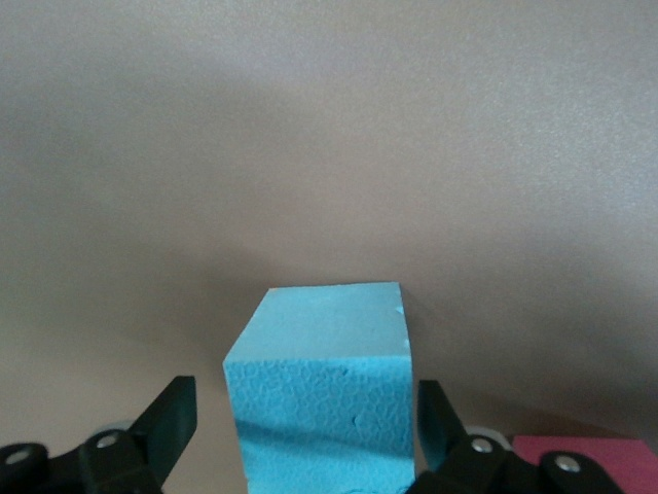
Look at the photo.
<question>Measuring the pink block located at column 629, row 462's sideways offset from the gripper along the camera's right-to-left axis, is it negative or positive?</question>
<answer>negative</answer>
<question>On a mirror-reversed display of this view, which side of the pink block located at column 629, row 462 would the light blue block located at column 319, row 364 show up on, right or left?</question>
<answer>right</answer>
